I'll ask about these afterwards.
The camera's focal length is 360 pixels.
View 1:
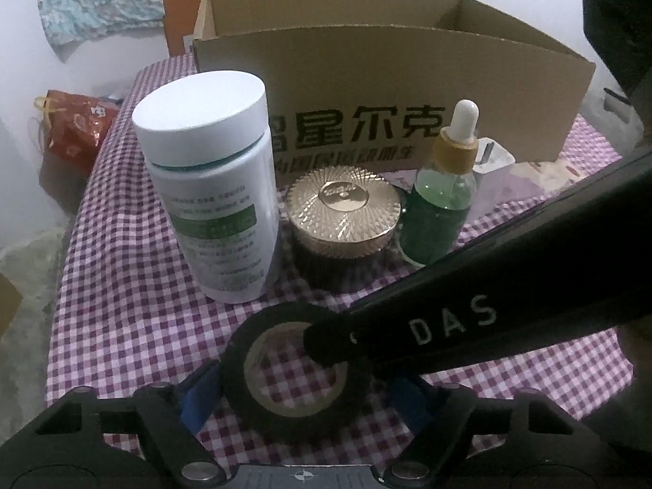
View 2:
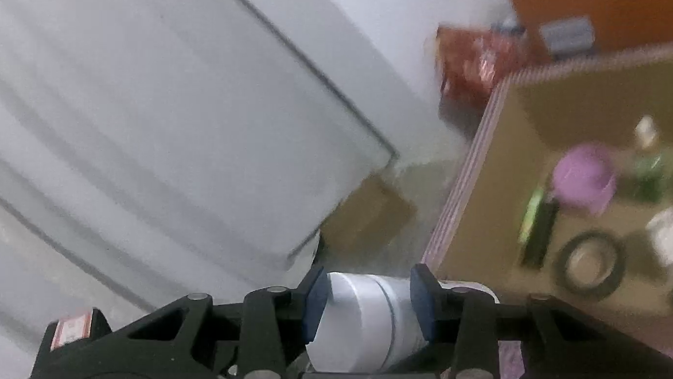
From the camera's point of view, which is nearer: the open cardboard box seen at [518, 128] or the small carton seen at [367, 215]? The open cardboard box.
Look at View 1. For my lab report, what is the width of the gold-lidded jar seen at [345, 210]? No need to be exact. Approximately 2 inches.
